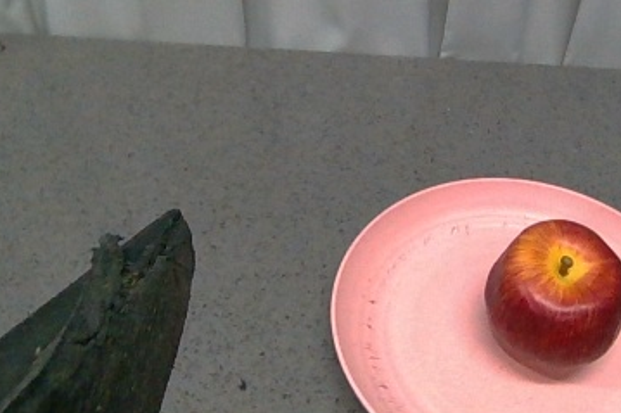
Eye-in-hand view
Nudging the apple so it sits nearer the image's vertical centre line means moving it which way, left or right?
Answer:
Left
Suppose another picture is butted against this photo's right edge. Is the apple nearer that shared border than the opposite edge?
Answer:
Yes
